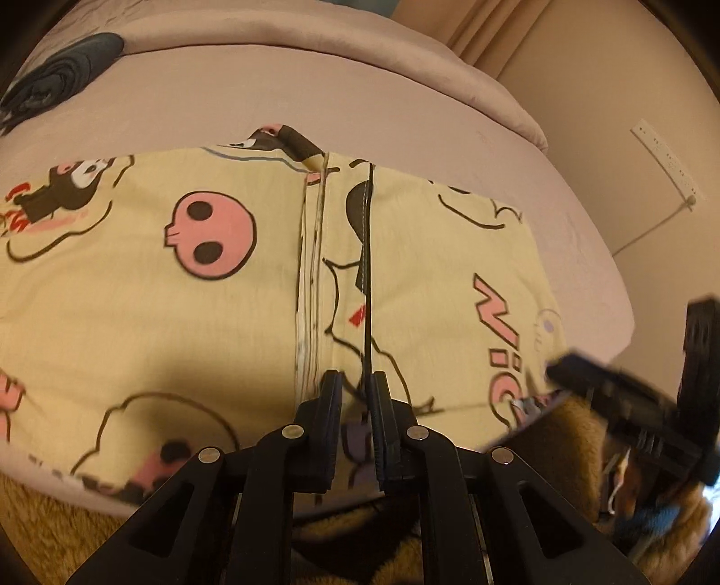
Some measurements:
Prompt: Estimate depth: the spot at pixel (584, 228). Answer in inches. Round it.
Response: I'd estimate 17 inches.

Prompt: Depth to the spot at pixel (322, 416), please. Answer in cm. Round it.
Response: That's 9 centimeters.

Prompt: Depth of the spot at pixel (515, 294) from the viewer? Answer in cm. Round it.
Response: The spot at pixel (515, 294) sits about 19 centimeters away.

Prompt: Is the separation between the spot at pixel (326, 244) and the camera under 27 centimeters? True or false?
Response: True

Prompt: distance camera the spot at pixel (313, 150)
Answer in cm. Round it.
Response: Looks like 17 centimeters.

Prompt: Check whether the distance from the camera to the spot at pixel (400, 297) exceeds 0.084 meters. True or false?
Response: True

